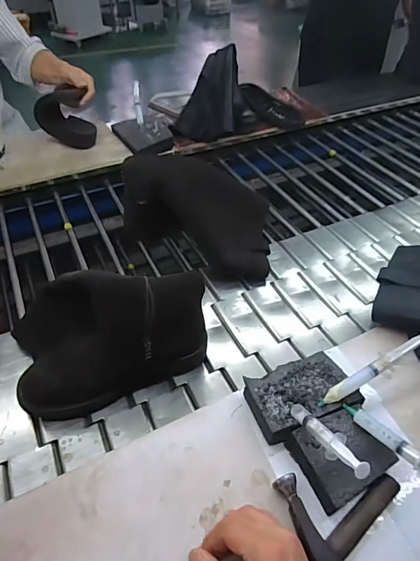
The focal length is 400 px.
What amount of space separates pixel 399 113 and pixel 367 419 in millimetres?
1262

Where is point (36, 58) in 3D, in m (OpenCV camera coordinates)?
(-0.485, -0.620, 1.109)

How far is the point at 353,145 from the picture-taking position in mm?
1243

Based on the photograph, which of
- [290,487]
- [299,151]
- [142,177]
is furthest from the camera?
[299,151]

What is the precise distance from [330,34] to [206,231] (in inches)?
47.76

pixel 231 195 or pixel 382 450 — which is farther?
pixel 231 195

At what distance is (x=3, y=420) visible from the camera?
1.821ft

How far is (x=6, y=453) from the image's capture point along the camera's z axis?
0.525 metres

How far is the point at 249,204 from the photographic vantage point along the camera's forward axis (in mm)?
767

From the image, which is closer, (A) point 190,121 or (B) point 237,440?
(B) point 237,440

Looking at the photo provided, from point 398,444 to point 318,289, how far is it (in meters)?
0.366

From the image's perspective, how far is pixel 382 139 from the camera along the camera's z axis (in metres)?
1.272

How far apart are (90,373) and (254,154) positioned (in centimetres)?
85.0

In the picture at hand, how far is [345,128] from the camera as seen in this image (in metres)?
1.297

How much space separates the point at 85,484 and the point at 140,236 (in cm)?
49.0

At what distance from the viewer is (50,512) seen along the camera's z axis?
42.8cm

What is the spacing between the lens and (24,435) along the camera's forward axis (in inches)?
21.34

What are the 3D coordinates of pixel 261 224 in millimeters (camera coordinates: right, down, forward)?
(104, -113, 794)

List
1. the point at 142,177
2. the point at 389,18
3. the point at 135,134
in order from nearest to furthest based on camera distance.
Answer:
the point at 142,177 → the point at 135,134 → the point at 389,18

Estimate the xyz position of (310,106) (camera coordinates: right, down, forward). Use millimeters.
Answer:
(316, -548, 1250)

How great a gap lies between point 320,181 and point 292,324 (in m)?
0.530

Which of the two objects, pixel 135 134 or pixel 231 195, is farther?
pixel 135 134

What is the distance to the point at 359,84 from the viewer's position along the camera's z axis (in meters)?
1.589
